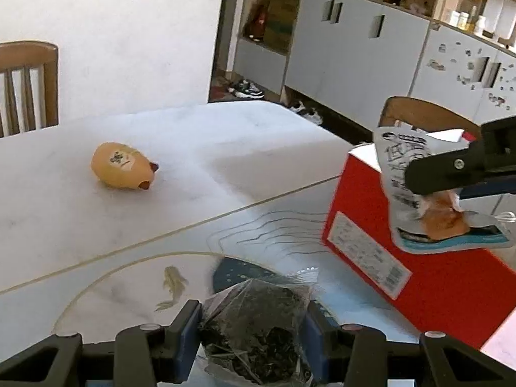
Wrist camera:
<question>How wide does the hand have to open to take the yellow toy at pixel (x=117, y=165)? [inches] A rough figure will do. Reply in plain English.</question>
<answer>Width-wise, the yellow toy at pixel (x=117, y=165) comes in at 2 inches.</answer>
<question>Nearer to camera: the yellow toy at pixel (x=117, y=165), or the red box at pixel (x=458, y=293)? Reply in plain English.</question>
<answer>In the comparison between the yellow toy at pixel (x=117, y=165) and the red box at pixel (x=458, y=293), the closer to the camera is the red box.</answer>
